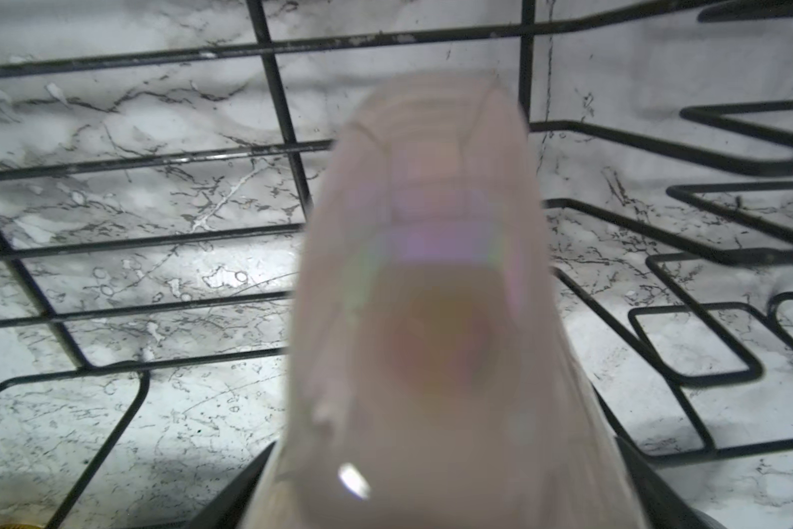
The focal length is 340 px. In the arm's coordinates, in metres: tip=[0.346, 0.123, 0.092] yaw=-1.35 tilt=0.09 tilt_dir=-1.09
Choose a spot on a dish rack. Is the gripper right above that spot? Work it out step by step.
Dish rack: pixel (783, 1)
Where the gripper would land: (423, 305)
Error right in the picture ~ 0.133 m
Error up in the picture ~ 0.117 m
Picture right, in the arm's axes = (cos(yaw), sin(yaw)) = (cos(-1.35), sin(-1.35)) = (0.219, -0.976)
Picture up, in the arm's axes = (-sin(yaw), cos(yaw)) = (0.976, 0.219)
Move = error right * picture right + error up * picture up = 0.133 * (0.219, -0.976) + 0.117 * (0.976, 0.219) = (0.143, -0.104) m
Target = tip + move = (0.346, 0.123) + (0.143, -0.104) = (0.489, 0.019) m
Length of the move = sqrt(0.143**2 + (-0.104)**2) = 0.177 m
Lined up (within 0.02 m)? 0.177 >= 0.02, so no
